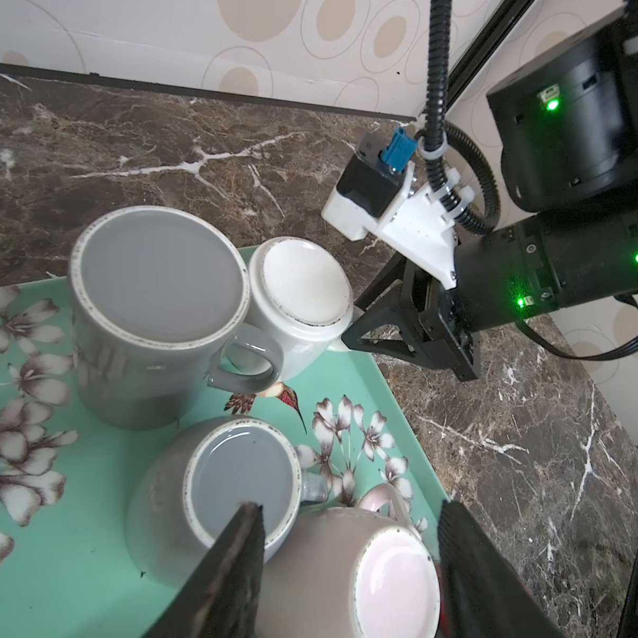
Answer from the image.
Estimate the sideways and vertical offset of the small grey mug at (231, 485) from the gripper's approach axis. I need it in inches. left 2.0 in / down 1.6 in
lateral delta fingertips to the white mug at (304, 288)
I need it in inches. left 1.3 in
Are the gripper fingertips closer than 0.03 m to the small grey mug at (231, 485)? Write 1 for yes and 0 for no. 0
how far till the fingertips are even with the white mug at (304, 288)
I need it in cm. about 16.9 cm
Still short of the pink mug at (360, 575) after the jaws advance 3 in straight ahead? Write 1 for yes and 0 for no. 0
